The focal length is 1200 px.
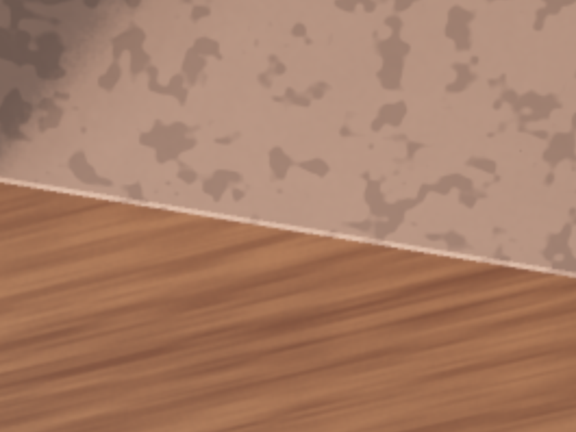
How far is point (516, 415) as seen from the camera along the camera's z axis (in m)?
0.178

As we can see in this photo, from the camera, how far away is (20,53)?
99 mm

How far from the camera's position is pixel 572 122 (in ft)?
0.337

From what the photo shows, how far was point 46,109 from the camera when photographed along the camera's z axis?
3.97 inches

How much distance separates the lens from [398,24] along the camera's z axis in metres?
0.099

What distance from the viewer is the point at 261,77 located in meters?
0.100

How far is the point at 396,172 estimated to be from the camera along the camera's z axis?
104 millimetres
